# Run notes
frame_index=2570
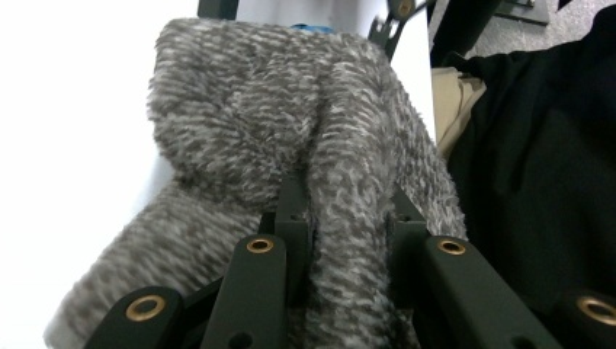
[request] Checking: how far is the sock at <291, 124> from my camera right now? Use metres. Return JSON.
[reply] {"answer_m": 0.096}
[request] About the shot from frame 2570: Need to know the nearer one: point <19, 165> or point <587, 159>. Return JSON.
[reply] {"answer": "point <19, 165>"}
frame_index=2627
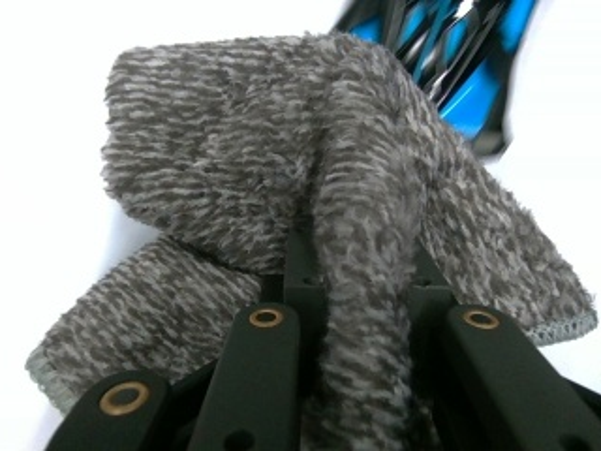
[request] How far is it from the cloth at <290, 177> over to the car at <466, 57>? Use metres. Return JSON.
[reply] {"answer_m": 0.082}
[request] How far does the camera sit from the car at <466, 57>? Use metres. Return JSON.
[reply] {"answer_m": 0.134}
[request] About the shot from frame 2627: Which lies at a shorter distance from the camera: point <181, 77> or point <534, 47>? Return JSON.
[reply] {"answer": "point <181, 77>"}
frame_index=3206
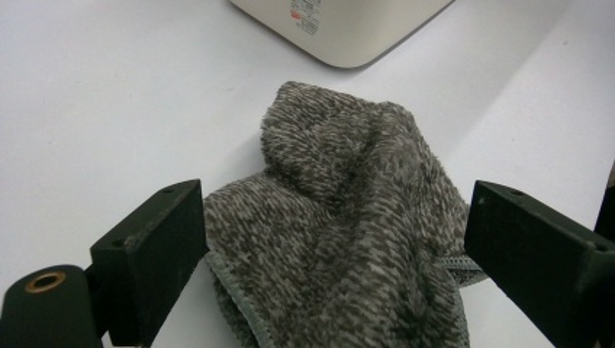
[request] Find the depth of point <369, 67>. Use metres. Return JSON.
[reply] {"answer_m": 0.265}
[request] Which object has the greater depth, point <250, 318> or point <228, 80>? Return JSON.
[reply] {"answer": "point <228, 80>"}
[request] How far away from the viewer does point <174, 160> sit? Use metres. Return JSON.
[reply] {"answer_m": 0.204}
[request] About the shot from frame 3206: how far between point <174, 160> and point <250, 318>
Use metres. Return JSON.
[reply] {"answer_m": 0.124}
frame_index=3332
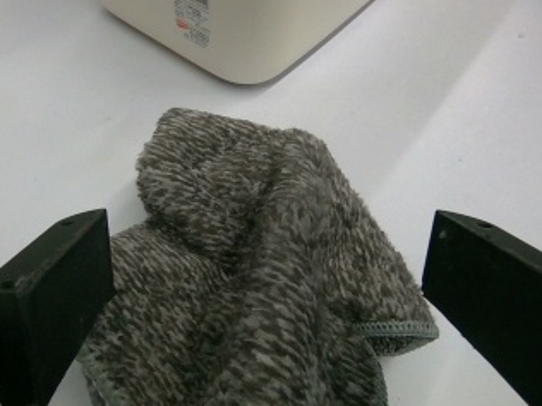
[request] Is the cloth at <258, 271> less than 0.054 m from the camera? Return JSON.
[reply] {"answer": false}
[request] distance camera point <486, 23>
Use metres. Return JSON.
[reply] {"answer_m": 0.324}
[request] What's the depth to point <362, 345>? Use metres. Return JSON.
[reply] {"answer_m": 0.113}
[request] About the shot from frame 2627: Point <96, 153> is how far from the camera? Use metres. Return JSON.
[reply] {"answer_m": 0.158}
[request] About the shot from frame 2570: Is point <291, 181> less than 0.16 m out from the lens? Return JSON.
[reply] {"answer": true}
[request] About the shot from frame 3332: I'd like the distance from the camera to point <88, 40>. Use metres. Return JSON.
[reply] {"answer_m": 0.260}
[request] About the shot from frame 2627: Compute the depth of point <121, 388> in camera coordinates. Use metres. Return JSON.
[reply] {"answer_m": 0.061}
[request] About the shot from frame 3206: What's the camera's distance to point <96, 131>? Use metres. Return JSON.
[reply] {"answer_m": 0.212}
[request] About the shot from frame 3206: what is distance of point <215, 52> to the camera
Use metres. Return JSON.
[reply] {"answer_m": 0.261}
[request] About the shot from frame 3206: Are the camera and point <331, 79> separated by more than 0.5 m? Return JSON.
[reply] {"answer": false}
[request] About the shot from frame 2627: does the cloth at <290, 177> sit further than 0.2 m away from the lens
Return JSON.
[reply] {"answer": false}
